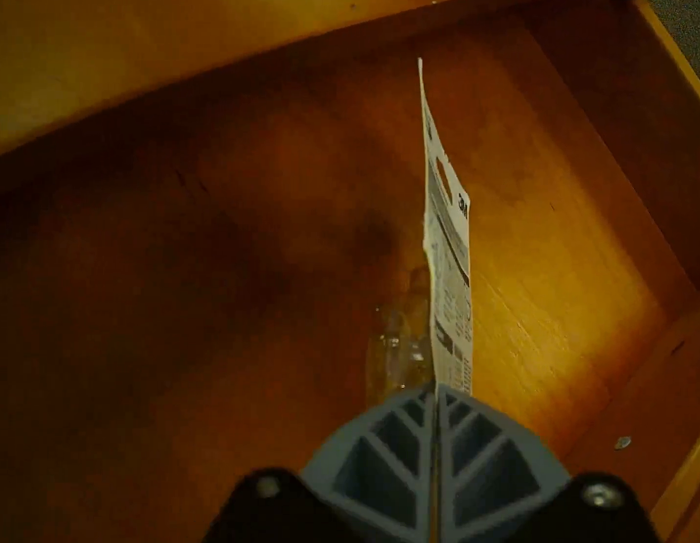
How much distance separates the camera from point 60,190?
8.0 in

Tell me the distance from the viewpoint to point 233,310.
8.3 in

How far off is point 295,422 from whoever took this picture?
8.1 in

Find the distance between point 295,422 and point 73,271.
4.3 in

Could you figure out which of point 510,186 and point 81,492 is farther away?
point 510,186

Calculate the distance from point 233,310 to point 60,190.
3.5 in

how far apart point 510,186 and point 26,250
9.6 in

